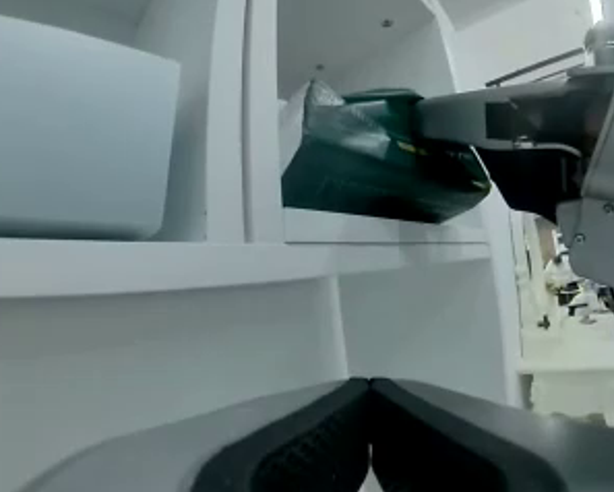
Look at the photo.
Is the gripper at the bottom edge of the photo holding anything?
No, its black fingertips are closed together with nothing visible between them.
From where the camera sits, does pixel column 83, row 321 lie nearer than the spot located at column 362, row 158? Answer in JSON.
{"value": false}
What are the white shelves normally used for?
storing things
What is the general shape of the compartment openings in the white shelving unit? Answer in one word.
rectangular
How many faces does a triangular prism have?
A triangular prism has five faces.
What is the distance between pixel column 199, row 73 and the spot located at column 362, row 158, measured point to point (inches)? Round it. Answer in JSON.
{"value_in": 3}
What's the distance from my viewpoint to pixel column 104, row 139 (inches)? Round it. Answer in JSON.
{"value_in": 3}
